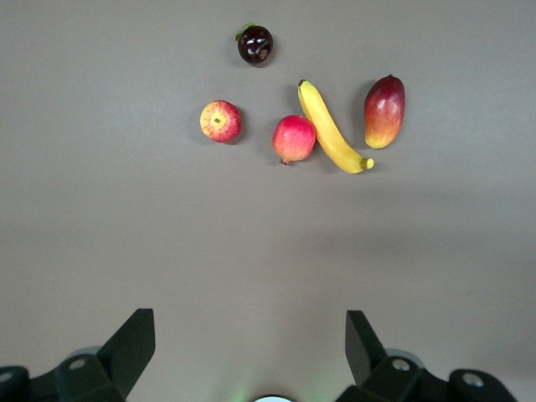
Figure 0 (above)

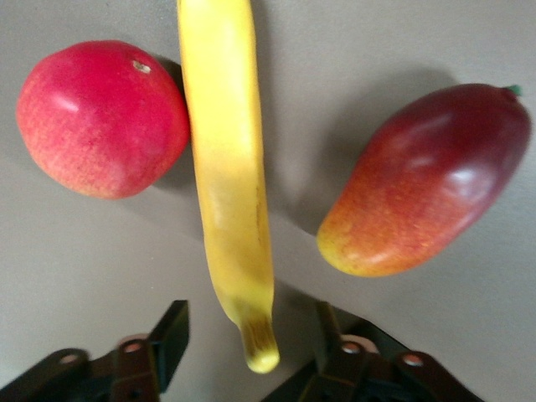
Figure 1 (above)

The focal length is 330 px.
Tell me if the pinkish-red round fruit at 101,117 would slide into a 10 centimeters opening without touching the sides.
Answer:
yes
